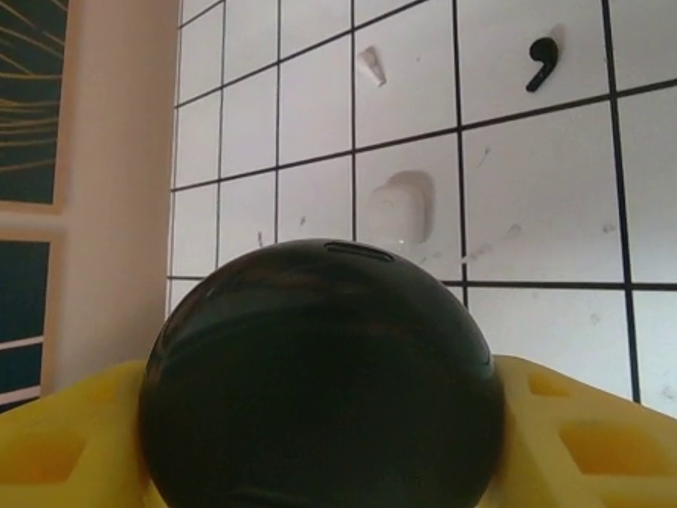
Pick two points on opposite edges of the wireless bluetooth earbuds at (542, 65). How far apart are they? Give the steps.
Real size ≈ 2.7 cm
Opposite edges: (541, 84), (545, 36)
Apparent size = √((545 − 541)² + (84 − 36)²) = 48 px
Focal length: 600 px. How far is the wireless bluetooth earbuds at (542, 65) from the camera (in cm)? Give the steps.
Distance from the camera = focal length × real size / apparent size = 600 × 2.7 / 48 = 33.8 cm
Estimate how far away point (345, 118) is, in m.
0.48
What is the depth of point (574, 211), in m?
0.33
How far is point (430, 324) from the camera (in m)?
0.08
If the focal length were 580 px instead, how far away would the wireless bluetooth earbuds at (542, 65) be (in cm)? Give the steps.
Distance from the camera = focal length × real size / apparent size = 580 × 2.7 / 48 = 32.6 cm
